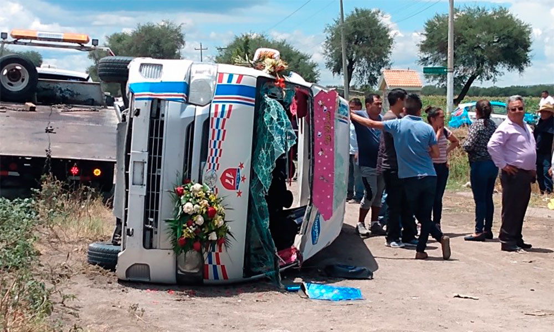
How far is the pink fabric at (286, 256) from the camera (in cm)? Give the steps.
Opposite edges: (278, 257), (298, 250)
Actual size ≈ 21.8 cm
Size in the image = √((298 - 278)² + (257 - 250)²) = 21 px
Focal length ≈ 740 px
Distance = focal length × actual size / size in the image = 740 × 21.8 / 21 = 768.2 cm
